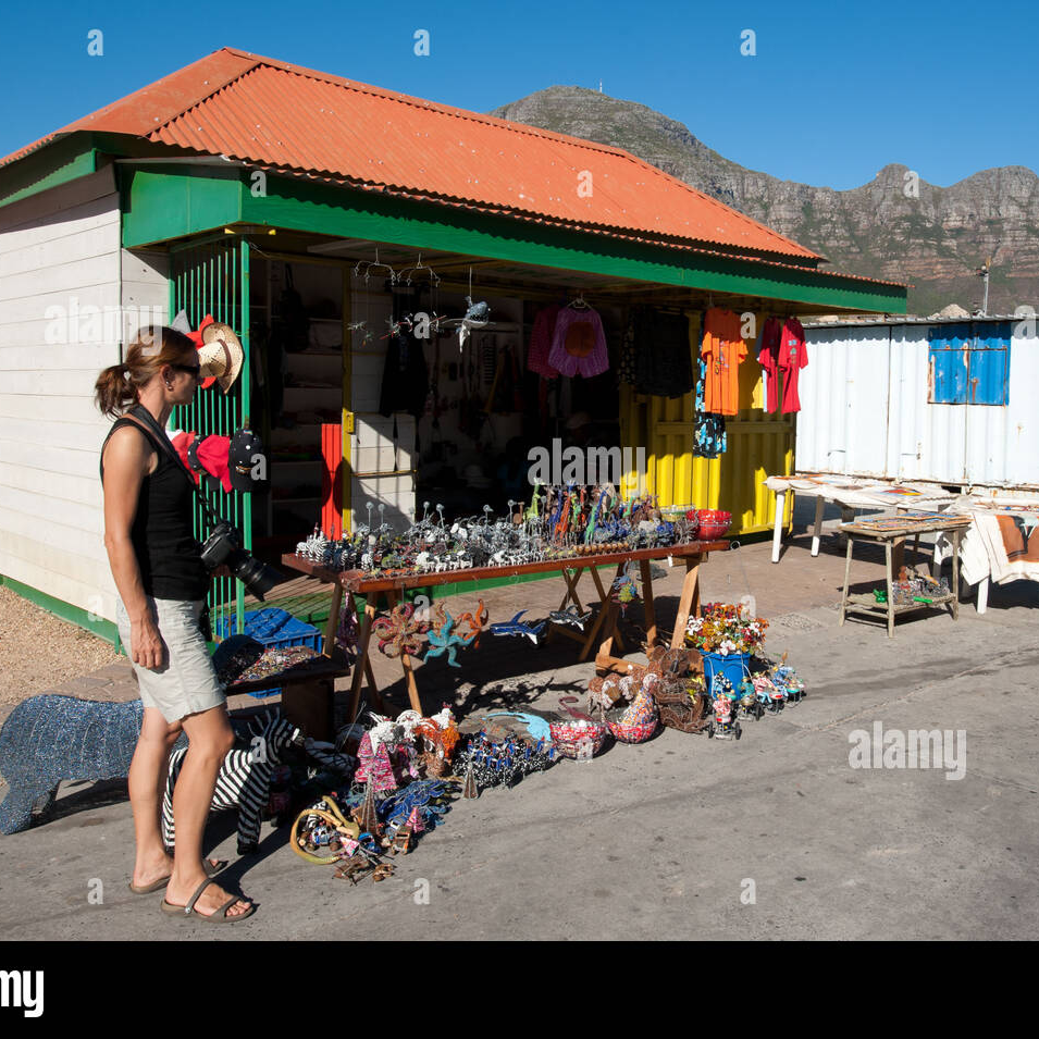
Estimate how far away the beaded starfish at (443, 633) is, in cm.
574.2
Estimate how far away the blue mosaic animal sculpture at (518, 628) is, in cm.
667.6
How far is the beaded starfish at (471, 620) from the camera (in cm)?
585.2
